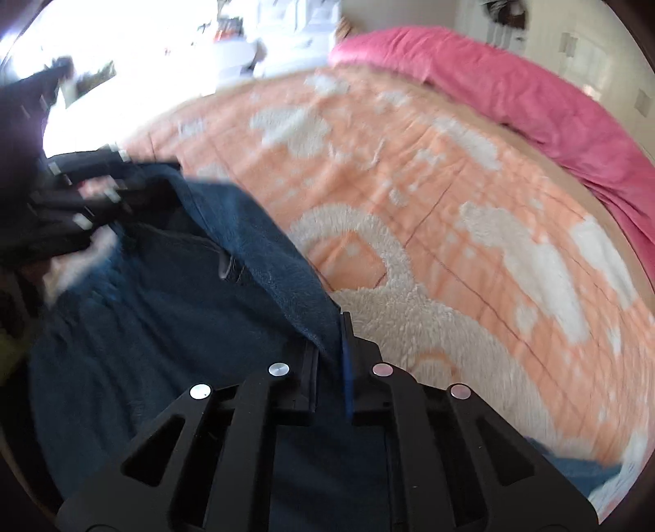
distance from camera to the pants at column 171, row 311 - 5.4 inches
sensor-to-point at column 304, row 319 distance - 4.0 inches
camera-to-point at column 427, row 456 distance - 1.6 inches
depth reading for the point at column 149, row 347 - 4.8 inches
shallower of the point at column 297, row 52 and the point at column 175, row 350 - The point at column 175, row 350
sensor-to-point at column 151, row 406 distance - 3.9 inches
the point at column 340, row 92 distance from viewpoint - 14.5 inches
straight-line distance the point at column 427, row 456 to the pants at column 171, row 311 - 6.2 inches
